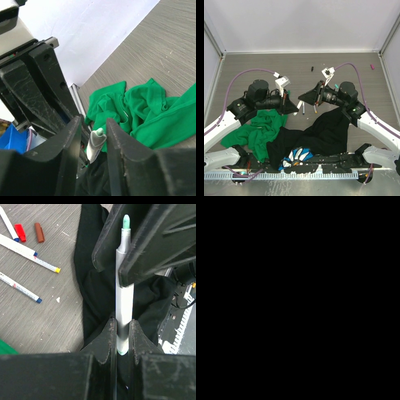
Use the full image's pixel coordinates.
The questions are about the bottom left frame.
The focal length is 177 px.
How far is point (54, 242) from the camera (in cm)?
37.7
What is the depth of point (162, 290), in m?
0.401
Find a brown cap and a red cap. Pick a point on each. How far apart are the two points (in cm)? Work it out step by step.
Brown cap: at (39, 232), depth ≈ 35.7 cm
Red cap: at (21, 232), depth ≈ 34.0 cm
Gap in the image plane ≈ 2.9 cm
Depth gap = 35.7 - 34.0 = 1.7 cm
Distance = sqrt(gap in the image plane^2 + depth gap^2) = sqrt(2.9^2 + 1.7^2) = 3.4 cm
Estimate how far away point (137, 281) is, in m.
0.106
